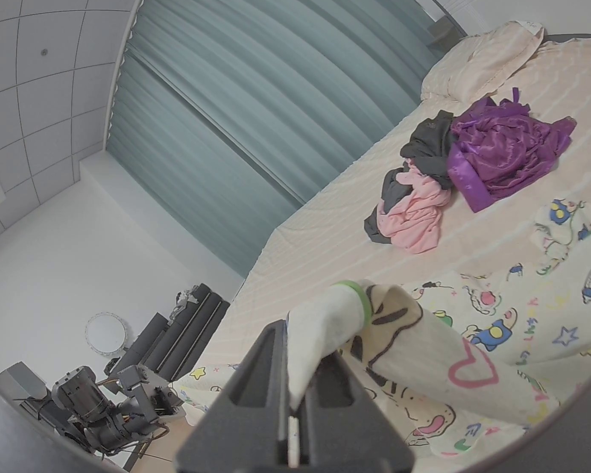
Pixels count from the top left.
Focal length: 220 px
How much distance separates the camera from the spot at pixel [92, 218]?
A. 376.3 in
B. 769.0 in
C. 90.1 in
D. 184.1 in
C.
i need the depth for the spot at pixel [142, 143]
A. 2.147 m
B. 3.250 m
A.
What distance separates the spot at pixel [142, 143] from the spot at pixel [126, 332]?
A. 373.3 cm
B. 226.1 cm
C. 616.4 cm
B.
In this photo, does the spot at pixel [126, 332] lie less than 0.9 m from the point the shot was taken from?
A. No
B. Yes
A.
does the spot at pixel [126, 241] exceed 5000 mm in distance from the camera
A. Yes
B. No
B.
